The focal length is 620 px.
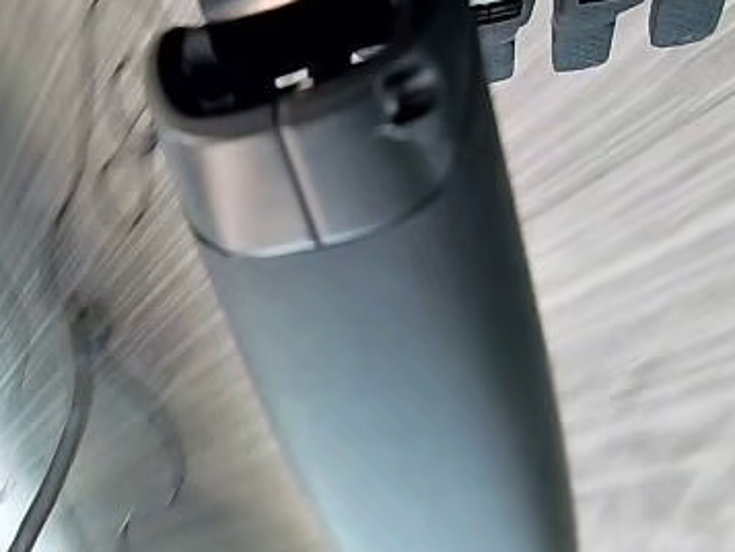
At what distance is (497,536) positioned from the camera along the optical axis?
0.234 feet

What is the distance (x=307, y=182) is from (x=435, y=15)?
0.016m

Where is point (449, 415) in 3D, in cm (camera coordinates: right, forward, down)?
(0.8, 6.2, 1.3)

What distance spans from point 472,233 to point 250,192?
0.020m

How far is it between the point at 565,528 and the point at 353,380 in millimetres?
37

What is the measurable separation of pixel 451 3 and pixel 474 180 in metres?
0.015

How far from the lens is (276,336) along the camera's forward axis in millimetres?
61

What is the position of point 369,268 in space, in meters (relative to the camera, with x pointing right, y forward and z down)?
(0.000, 0.054, -0.001)

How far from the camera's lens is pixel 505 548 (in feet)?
0.238

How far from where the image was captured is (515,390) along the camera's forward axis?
0.063 meters

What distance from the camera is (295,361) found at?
0.202ft

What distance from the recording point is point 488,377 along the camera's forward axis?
0.199 feet

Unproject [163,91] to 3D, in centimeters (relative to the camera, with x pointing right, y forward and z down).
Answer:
(-1.8, 5.4, -1.7)

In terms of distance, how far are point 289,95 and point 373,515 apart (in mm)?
47

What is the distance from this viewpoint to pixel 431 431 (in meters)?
0.062

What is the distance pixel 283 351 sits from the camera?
2.41 inches

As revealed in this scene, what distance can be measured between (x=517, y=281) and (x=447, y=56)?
0.89 inches

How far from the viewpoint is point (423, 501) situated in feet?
0.221
